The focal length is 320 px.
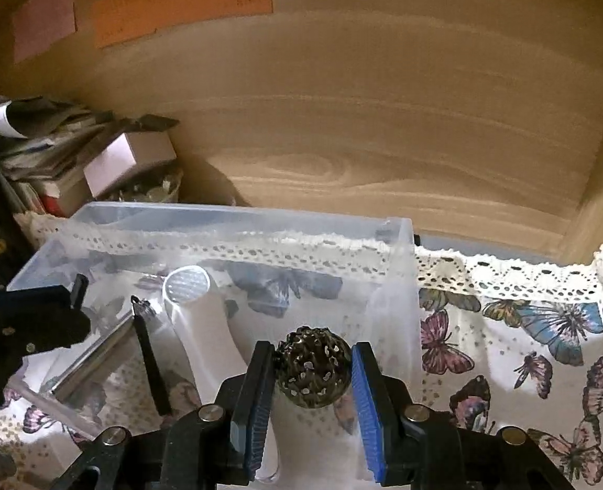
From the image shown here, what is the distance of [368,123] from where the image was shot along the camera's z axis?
266 millimetres

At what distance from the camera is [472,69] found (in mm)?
211

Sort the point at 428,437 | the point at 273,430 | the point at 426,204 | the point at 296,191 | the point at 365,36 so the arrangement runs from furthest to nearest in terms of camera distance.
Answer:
the point at 296,191 → the point at 426,204 → the point at 365,36 → the point at 273,430 → the point at 428,437

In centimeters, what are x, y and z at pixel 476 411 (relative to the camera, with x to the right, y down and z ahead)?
(10.6, 9.9, 15.6)

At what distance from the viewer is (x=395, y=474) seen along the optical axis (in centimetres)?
5.8

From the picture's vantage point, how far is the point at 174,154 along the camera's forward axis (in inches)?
12.50

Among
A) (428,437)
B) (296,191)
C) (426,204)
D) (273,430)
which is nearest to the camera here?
(428,437)

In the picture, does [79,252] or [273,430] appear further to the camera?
[79,252]

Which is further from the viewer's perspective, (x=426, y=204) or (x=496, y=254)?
(x=426, y=204)

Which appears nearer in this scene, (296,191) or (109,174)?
(109,174)

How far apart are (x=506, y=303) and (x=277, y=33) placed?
28.9 cm

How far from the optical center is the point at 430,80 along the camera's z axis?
227mm

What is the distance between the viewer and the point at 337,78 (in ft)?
0.810

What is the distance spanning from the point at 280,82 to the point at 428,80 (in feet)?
0.412

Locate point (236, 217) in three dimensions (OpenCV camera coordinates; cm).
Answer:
(-4.3, -1.8, 21.1)

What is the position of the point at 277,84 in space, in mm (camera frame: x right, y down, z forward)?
(-22, -142, 261)

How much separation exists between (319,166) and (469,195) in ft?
0.482

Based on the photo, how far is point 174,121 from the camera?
29.6 cm

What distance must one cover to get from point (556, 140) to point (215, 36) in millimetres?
320

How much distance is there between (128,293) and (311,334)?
194 mm

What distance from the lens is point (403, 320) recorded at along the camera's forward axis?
0.131 m

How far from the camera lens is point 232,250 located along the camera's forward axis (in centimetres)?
27.4

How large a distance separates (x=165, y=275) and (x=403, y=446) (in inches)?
9.61
